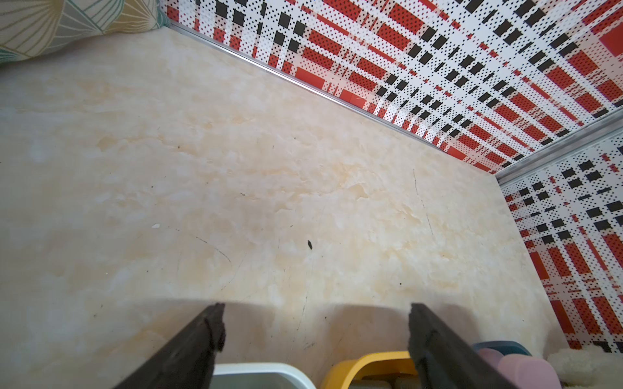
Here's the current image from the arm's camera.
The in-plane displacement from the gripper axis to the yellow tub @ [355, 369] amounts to 4 cm to the right and 14 cm down.
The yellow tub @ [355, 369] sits 20 cm from the camera.
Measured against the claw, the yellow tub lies right.
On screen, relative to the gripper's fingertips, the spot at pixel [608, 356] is lower.
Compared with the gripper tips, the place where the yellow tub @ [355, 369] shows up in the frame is lower.
